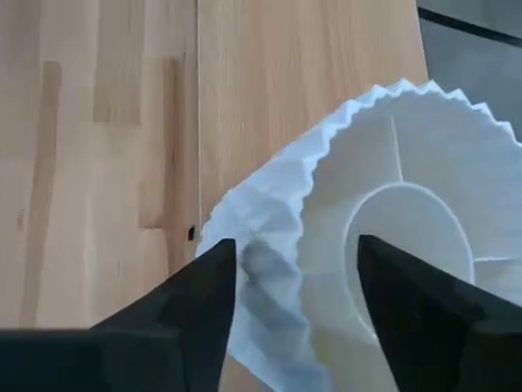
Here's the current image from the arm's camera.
Would you be wrong to say the hollow near (424, 234) is in neither the centre nor the right of the picture? Answer in JSON. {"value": "yes"}
Relative to the hollow near (424, 234), is steering to the left a move toward or away from it? Answer in JSON. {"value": "away from"}
